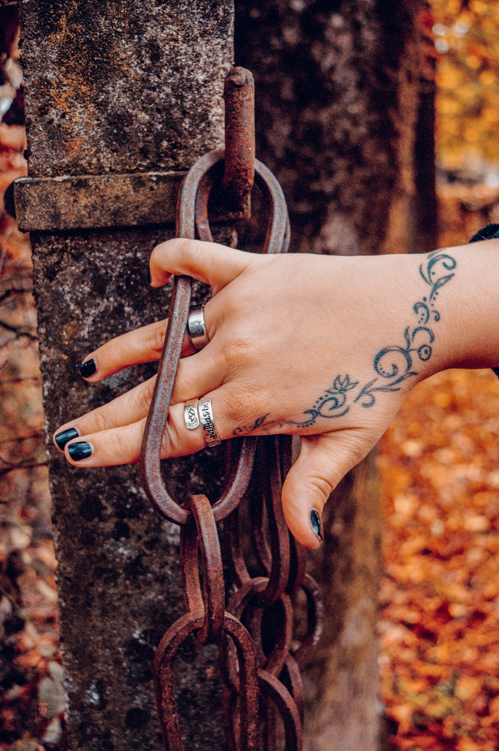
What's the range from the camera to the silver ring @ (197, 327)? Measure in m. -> 0.299 m
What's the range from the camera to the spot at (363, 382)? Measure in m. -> 0.289 m
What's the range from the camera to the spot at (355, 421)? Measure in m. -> 0.288 m
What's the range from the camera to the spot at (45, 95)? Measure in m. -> 0.326 m
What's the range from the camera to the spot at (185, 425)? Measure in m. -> 0.286 m
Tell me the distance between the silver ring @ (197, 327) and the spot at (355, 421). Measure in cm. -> 8.0 cm
